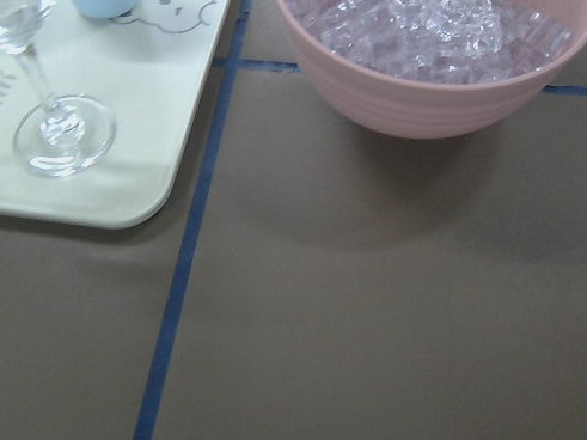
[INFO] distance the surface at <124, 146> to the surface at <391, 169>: 18.7 centimetres
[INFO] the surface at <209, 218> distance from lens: 36.2 centimetres
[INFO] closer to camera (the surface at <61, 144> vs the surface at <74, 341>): the surface at <74, 341>
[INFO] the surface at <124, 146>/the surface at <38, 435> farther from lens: the surface at <124, 146>
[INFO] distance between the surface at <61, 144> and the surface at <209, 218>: 12.2 centimetres
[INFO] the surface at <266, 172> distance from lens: 38.0 centimetres
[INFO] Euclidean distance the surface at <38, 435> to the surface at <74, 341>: 5.2 centimetres
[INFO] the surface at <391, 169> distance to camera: 38.2 centimetres
